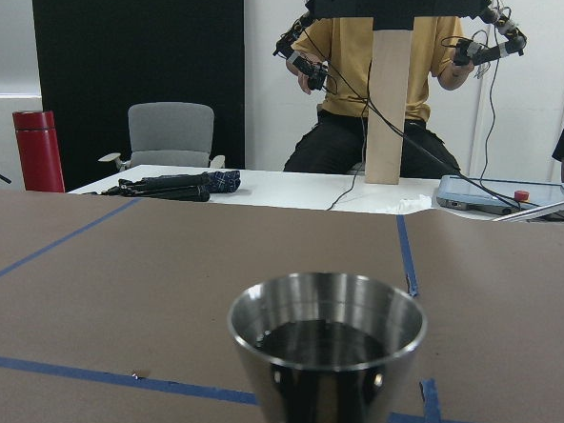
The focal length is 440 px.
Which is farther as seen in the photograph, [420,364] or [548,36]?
[548,36]

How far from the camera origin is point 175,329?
354 mm

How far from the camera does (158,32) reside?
232.2 cm

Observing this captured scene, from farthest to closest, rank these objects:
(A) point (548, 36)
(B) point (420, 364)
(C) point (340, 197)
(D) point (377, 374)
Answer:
(A) point (548, 36)
(C) point (340, 197)
(B) point (420, 364)
(D) point (377, 374)

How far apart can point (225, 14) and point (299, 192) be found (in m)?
1.515

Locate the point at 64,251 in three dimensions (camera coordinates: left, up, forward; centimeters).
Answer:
(24.8, -4.5, 50.7)

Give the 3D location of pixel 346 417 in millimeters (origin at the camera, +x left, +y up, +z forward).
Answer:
(-27, -88, 187)

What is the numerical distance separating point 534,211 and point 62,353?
0.874 metres

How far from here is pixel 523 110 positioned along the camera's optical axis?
7.653 feet

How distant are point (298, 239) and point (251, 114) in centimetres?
210.7

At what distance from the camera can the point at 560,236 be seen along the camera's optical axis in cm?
55.0

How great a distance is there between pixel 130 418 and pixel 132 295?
158 millimetres

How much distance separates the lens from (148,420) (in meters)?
0.261

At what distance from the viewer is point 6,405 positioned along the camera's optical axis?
0.895 ft

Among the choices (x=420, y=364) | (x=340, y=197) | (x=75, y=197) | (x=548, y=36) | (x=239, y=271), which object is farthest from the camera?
(x=548, y=36)

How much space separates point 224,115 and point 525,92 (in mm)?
1590

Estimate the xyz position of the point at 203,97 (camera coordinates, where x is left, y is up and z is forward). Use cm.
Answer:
(42.2, 61.2, 239.6)

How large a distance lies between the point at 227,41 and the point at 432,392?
2.286m

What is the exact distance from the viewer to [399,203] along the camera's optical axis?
3.478ft

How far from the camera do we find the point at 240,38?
2298 mm

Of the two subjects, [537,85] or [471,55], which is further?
[537,85]

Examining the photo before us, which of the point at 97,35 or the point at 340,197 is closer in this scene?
the point at 340,197

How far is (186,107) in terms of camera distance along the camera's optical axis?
2295 mm
